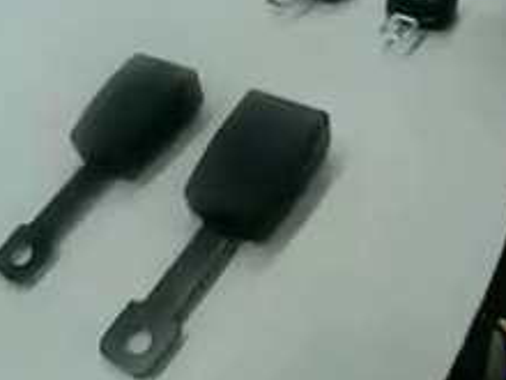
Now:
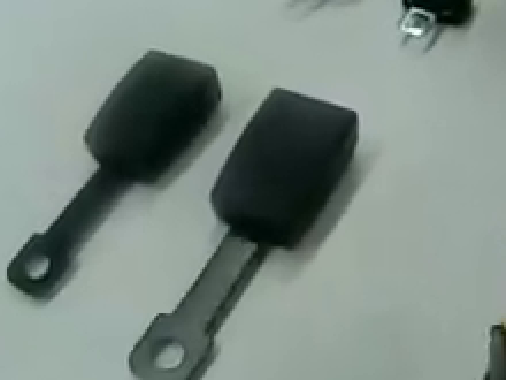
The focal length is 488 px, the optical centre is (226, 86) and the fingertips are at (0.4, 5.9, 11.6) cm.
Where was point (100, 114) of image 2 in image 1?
[85, 113]
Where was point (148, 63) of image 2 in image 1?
[133, 66]
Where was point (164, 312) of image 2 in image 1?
[136, 299]
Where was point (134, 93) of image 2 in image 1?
[119, 94]
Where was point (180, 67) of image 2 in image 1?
[163, 70]
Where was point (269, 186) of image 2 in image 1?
[240, 183]
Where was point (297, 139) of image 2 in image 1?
[270, 139]
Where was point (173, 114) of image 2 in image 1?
[155, 114]
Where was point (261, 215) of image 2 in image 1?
[232, 210]
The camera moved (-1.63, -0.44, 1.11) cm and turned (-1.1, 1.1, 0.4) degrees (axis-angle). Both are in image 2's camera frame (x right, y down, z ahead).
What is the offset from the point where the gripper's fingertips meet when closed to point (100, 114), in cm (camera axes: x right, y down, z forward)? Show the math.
In image 1: (85, 113)
Lens distortion: small
Without the rotation = (85, 113) rotated by (1.1, -1.1, -0.4) degrees = (75, 105)
Parallax in x = 75 − 100 = -25 px
Pixels from centre = 75 − 226 = -151 px
Depth = (focal length × move right − pixels from centre × move ahead) / parallax = (488 × (-1.63) − (-151) × 1.11) / (-25) = (-795.44 − (-167.61)) / (-25) = -627.83 / (-25) = 25.1 cm
Right of the camera ≈ -6.7 cm
Down from the camera ≈ 1.4 cm
Offset = (right, down, depth) − fingertips = (-6.7, 1.4, 25.1) − (0.4, 5.9, 11.6) = (-7.1, -4.5, 13.5) cm
Between the fingers? no
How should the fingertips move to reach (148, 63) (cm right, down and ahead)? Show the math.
In image 1: (133, 66)
Lens distortion: small
Without the rotation = (133, 66) rotated by (1.1, -1.1, -0.4) degrees = (123, 57)
Parallax in x = 123 − 148 = -25 px
Pixels from centre = 123 − 226 = -103 px
Depth = (focal length × move right − pixels from centre × move ahead) / parallax = (488 × (-1.63) − (-103) × 1.11) / (-25) = (-795.44 − (-114.33)) / (-25) = -681.11 / (-25) = 27.2 cm
Right of the camera = (x − centre x) × depth / focal length = (148 − 226) × 27.2 / 488 = -4.3 cm
Down from the camera = (y − centre y) × depth / focal length = (63 − 86) × 27.2 / 488 = -1.3 cm
Offset = (right, down, depth) − fingertips = (-4.3, -1.3, 27.2) − (0.4, 5.9, 11.6) = (-4.7, -7.2, 15.6) cm
Between the fingers? no
